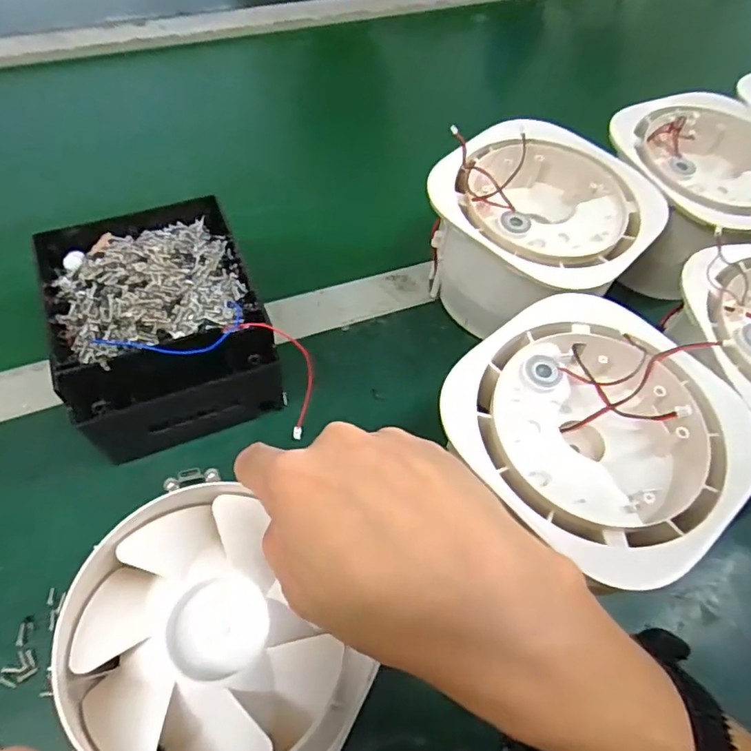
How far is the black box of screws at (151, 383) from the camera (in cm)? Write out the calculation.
Edges: (124, 214), (185, 442)
Physical span ≈ 15.4 cm
Span in pixels = √((185 - 124)² + (442 - 214)²) = 236 px
Focal length ≈ 550 px
Distance = focal length × physical span / span in pixels = 550 × 15.4 / 236 = 35.9 cm
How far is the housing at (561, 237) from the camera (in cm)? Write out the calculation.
Edges: (431, 228), (664, 228)
Physical span ≈ 16.8 cm
Span in pixels = 664 - 431 = 233 px
Distance = focal length × physical span / span in pixels = 550 × 16.8 / 233 = 39.7 cm
